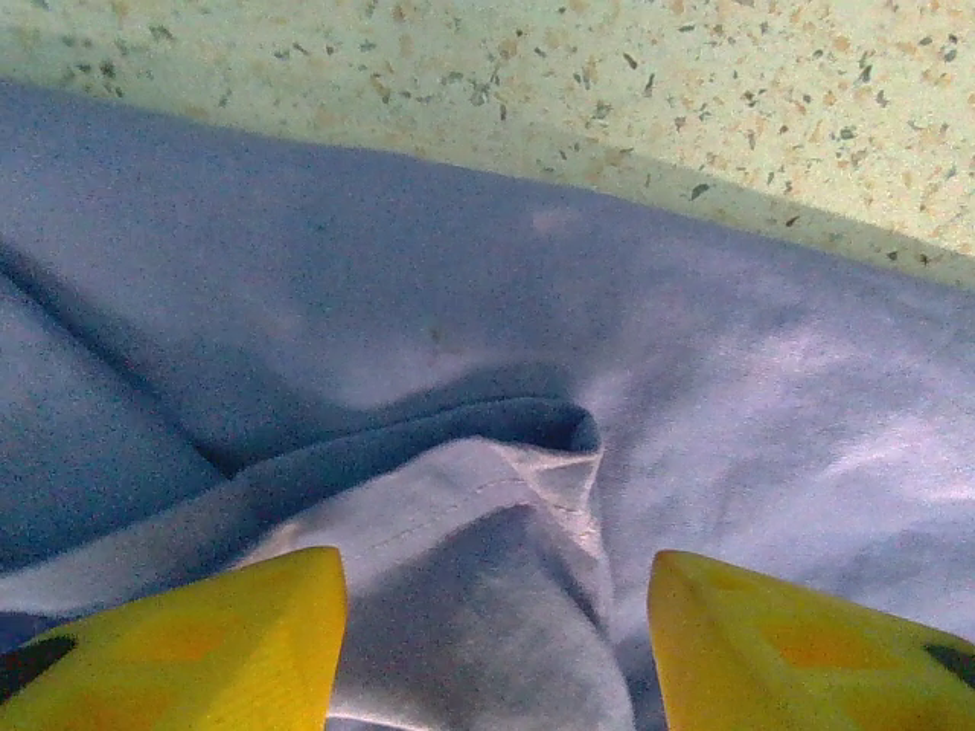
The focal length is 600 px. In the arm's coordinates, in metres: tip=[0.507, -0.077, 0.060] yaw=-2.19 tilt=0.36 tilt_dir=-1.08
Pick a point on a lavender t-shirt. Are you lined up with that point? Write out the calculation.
Lavender t-shirt: pixel (503, 503)
Going straight down, the gripper lands at: (477, 525)
Offset right in the image ≈ 0.006 m
Offset up in the image ≈ 0.003 m
Image right, in the arm's axes = (cos(yaw), sin(yaw)) = (cos(-2.19), sin(-2.19)) = (-0.580, -0.814)
Image up, in the arm's axes = (-sin(yaw), cos(yaw)) = (0.814, -0.580)
Move = offset right * image right + offset up * image up = 0.006 * (-0.580, -0.814) + 0.003 * (0.814, -0.580) = (-0.001, -0.007) m
Target = tip + move = (0.507, -0.077) + (-0.001, -0.007) = (0.506, -0.084) m
Length of the move = sqrt((-0.001)^2 + (-0.007)^2) = 0.007 m
Lined up (within 0.02 m)? 0.007 < 0.02, so yes
